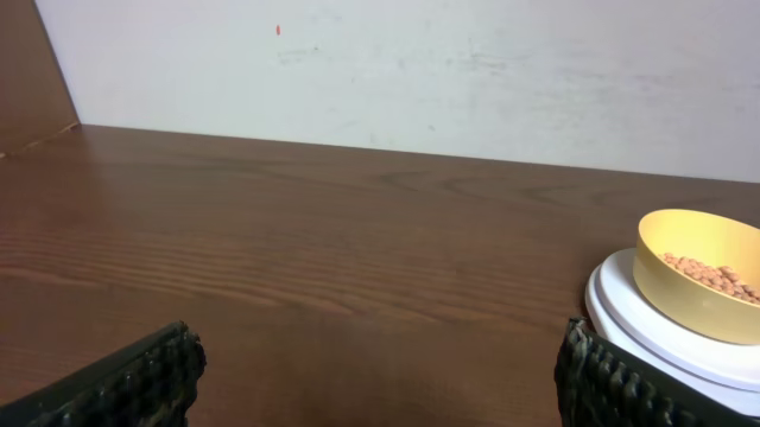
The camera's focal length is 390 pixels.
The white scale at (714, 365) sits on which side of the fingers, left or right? Right
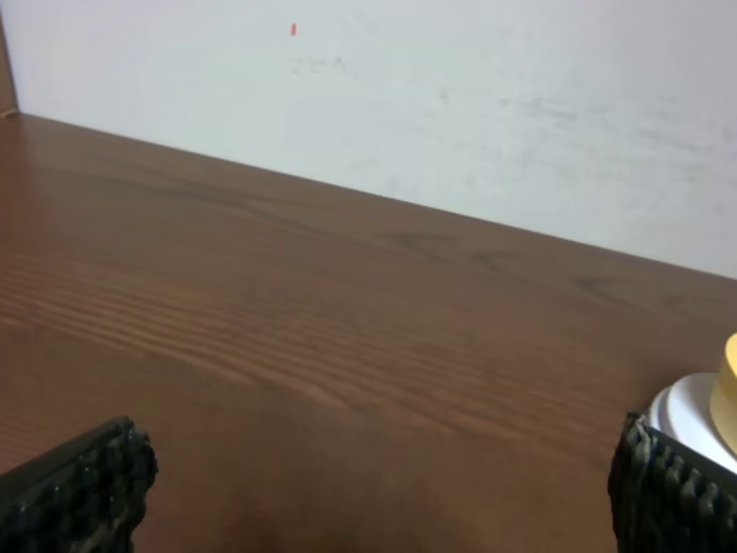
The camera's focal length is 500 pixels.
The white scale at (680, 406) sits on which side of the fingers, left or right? Right
